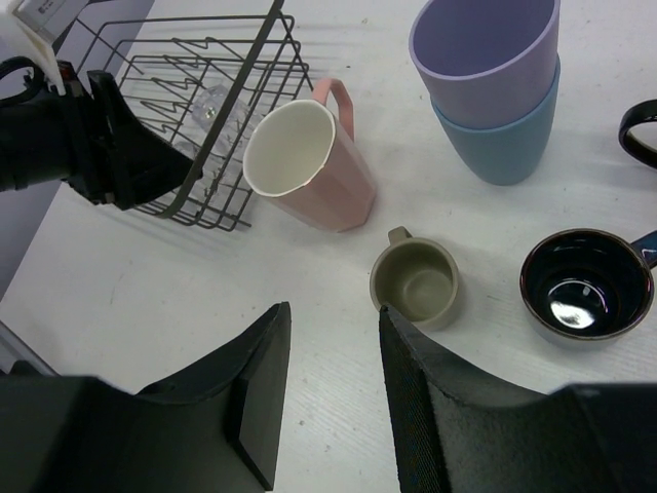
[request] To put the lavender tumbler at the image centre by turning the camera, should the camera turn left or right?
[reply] right
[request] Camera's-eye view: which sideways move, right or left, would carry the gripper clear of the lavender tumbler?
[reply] left
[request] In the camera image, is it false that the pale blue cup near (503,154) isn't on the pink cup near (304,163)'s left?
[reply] no
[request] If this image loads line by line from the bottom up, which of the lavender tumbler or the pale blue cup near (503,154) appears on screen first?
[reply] the pale blue cup
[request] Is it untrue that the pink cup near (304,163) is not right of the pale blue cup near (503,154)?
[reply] no
